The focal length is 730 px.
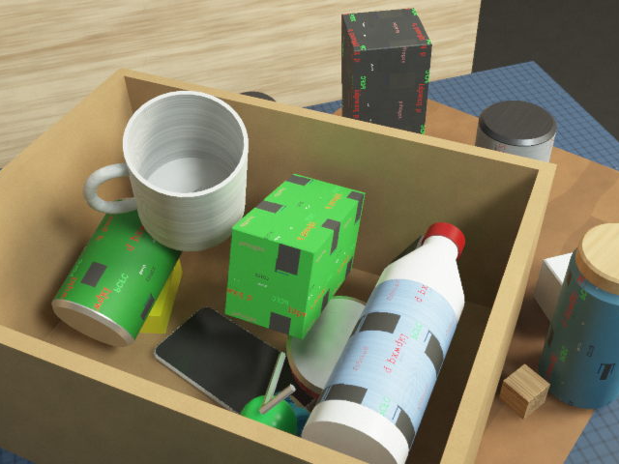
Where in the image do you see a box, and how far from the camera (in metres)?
(292, 254), 0.518 metres

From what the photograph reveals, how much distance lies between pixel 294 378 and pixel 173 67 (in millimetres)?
584

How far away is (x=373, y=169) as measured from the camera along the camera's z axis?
24.44 inches

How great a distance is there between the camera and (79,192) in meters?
0.656

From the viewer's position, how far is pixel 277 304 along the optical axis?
1.772 ft

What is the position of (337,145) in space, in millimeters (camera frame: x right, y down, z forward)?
(23, -74, 620)

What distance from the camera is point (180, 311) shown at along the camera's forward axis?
2.237ft

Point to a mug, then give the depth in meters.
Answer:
[181, 161], 0.634 meters

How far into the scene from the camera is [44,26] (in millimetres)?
946

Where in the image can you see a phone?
[224,361]

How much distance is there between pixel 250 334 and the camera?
0.648 metres

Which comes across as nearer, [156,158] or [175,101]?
[175,101]

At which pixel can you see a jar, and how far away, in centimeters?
(604, 313), 51.2 centimeters

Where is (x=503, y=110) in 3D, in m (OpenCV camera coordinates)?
(0.190, -0.119, 0.715)

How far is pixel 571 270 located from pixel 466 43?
718mm

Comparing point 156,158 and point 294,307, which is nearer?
point 294,307

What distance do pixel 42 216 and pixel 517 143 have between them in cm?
43.1

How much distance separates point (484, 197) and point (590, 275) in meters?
0.116

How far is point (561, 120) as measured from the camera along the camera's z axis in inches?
34.99

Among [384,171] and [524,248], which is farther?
[384,171]

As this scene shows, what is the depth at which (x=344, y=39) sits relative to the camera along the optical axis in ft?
2.286
